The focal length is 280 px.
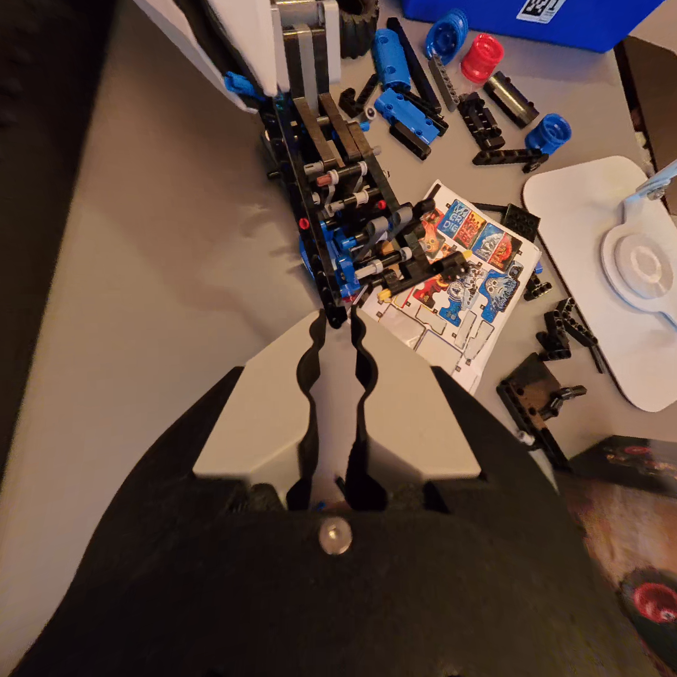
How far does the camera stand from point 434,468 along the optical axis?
6.4cm

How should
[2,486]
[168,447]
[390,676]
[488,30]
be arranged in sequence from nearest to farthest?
[390,676] → [168,447] → [2,486] → [488,30]

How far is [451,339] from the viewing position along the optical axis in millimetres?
209

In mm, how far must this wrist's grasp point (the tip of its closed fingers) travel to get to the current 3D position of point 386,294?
29

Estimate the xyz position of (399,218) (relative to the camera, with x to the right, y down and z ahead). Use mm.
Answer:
(32, -62, 148)

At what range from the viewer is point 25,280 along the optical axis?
0.490 ft

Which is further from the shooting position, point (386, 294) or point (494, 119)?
point (494, 119)

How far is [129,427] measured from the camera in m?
0.155

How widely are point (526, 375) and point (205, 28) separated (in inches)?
10.13

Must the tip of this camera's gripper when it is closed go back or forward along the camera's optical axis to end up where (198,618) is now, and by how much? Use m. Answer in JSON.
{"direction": "back", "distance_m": 0.112}

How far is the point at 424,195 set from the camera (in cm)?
22.8

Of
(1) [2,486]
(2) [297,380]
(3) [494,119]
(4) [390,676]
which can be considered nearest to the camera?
(4) [390,676]

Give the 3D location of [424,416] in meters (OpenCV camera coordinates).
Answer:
(0.023, 0.021, 0.077)

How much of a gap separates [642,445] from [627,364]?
0.073 m

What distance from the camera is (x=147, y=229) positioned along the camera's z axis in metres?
0.180

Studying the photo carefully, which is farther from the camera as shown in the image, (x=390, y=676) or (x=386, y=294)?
(x=386, y=294)

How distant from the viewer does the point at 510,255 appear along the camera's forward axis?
0.229 meters

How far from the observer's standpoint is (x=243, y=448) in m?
0.068

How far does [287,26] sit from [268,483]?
0.203 metres

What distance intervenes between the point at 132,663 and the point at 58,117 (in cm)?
25.8

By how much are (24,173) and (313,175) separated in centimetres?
15.7

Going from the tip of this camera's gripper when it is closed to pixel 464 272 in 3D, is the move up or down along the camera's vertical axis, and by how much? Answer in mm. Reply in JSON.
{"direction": "up", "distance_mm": 26}

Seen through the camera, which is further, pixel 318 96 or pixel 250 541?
pixel 318 96

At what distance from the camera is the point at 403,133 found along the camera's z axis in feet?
0.762

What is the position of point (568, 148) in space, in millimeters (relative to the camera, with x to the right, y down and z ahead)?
(229, -189, 284)

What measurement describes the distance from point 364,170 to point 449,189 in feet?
0.344

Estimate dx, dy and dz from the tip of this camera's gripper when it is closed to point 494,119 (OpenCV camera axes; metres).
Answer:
(0.148, -0.194, 0.118)
